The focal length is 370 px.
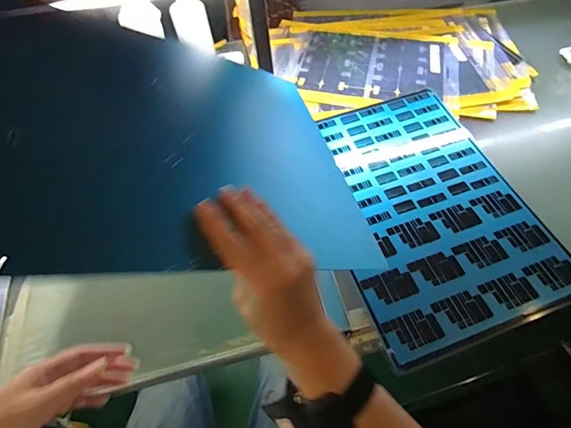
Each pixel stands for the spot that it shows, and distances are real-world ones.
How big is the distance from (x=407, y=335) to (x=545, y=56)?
96.0cm

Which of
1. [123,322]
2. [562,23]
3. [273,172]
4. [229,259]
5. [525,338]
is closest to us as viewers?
[229,259]

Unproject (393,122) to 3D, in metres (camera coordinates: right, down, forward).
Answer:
(0.226, -0.190, 0.764)

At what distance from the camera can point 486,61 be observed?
85.7cm

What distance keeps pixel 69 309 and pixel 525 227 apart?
0.75m

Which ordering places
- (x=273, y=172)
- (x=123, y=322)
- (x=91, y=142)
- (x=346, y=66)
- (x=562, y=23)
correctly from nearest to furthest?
(x=123, y=322) < (x=273, y=172) < (x=91, y=142) < (x=346, y=66) < (x=562, y=23)

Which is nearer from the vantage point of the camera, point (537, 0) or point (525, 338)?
point (537, 0)

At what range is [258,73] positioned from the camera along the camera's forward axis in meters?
0.66

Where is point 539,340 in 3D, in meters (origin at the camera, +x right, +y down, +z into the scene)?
(0.844, 0.420, 1.186)

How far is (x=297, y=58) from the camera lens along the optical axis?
90.4 cm

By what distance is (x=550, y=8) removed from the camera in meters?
0.99

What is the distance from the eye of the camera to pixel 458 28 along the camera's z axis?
941mm

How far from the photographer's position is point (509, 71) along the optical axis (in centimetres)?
83.3

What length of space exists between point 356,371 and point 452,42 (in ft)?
2.93

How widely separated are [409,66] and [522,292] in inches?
22.33

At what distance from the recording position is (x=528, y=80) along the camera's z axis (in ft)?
2.65

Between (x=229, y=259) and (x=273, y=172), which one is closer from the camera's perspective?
(x=229, y=259)

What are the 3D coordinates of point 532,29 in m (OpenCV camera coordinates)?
(0.697, -0.522, 1.011)

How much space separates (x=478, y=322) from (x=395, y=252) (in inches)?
6.26

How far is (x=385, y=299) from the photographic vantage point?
56.2 cm

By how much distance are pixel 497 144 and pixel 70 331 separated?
3.729ft

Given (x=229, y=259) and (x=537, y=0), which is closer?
(x=229, y=259)

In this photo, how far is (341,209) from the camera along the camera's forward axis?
2.130ft
